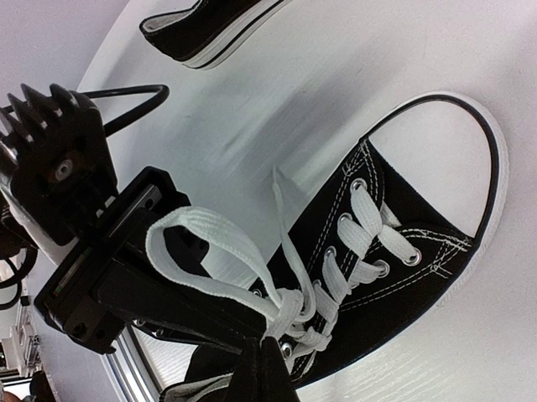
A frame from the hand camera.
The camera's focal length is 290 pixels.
Query: Horizontal alignment with the shoe near column 398, row 228 requires moving which way, left or right?
Result: Right
Query: In the wrist-mounted camera's picture, how far above or below the tool's aim does the shoe near column 398, row 228 appear? [cm]
Result: Up 2.6 centimeters
Query: Given the gripper's current pointing direction, how far ahead of the fingertips is the shoe near column 398, row 228? [cm]
Result: 3.7 centimeters
